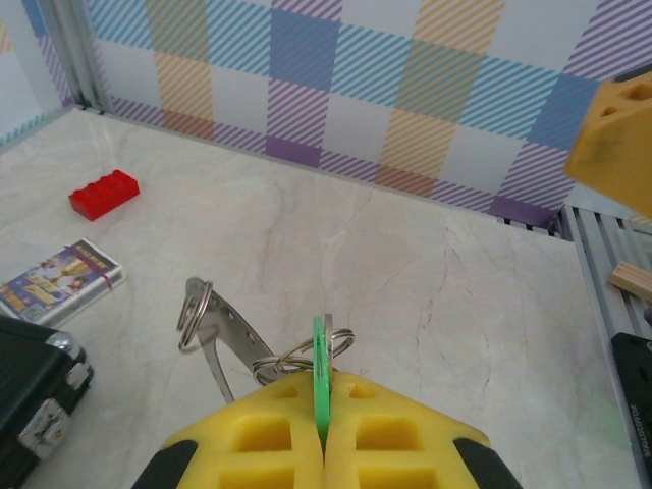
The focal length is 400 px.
Operator: what depth is pixel <48, 70> at
Robot: The camera's distance to pixel <48, 70> comes out to 0.567 metres.
Operator: Let me check the distance from the small key seen at <321, 362> to pixel <301, 300>.
Robot: The vector from the small key seen at <321, 362> to pixel <301, 300> has a length of 0.316 metres.
Operator: Can you tell me which is farther away, pixel <419, 63> or the small key seen at <321, 362>?
Robot: Of pixel <419, 63> and the small key seen at <321, 362>, the more remote from the camera is pixel <419, 63>.
Operator: how far away is pixel <118, 74> from the camera in this shot
Robot: From the viewpoint of this photo, pixel <118, 74> is 0.611 metres away.
Operator: Compute the norm of the vector from pixel <48, 70> to pixel <601, 166>.
Robot: Pixel <48, 70> and pixel <601, 166> sit about 0.689 metres from each other.
Operator: Kindly provide the distance between pixel <100, 402> and pixel <403, 131>.
Robot: Pixel <100, 402> and pixel <403, 131> are 0.466 metres apart.
Operator: Which object, pixel <100, 402> or pixel <601, 166>, has more distance to the camera?
Robot: Of pixel <100, 402> and pixel <601, 166>, the camera is farther from pixel <100, 402>.
Operator: Identify whichever of pixel <301, 300> and pixel <403, 131> lies farther from the camera.
Robot: Of the two, pixel <301, 300> and pixel <403, 131>, the farther is pixel <403, 131>.
